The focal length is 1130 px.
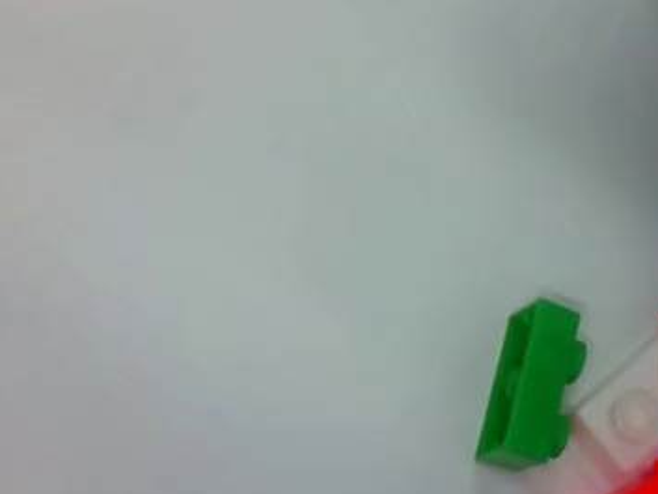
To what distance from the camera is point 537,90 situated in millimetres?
248

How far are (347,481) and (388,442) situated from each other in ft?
0.036

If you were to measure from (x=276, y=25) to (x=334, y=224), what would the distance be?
0.148 feet

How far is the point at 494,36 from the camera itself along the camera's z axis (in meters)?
0.250

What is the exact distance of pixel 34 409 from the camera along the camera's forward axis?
8.15 inches

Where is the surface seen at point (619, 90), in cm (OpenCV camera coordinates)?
(6.5, -3.5, 25.2)

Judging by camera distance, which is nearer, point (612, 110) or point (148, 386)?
point (148, 386)

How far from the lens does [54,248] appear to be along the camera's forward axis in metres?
0.217

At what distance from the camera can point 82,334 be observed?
8.37 inches

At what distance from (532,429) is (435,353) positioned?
0.085 feet

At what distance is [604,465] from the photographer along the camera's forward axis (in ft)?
0.723

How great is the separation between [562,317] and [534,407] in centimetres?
1.9

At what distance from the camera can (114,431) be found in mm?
208

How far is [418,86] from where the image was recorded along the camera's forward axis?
242 millimetres

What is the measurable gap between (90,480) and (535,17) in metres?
0.138

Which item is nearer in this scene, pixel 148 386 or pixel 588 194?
pixel 148 386

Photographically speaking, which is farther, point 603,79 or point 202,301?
point 603,79

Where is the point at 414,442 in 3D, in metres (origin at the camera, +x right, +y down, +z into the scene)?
(0.017, 0.038, 0.218)

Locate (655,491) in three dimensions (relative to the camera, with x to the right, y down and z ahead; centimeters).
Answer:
(6.2, 4.6, 21.1)

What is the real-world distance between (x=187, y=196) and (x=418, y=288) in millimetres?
50

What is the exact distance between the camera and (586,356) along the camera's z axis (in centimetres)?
22.0
